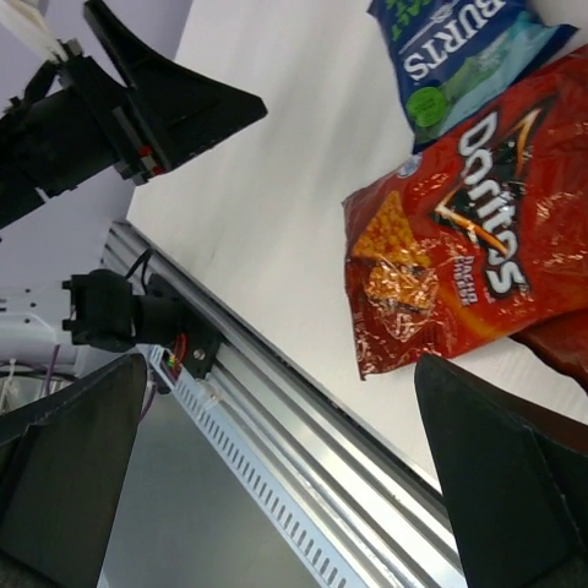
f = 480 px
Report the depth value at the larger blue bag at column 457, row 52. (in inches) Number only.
13.4
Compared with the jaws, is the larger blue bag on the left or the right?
right
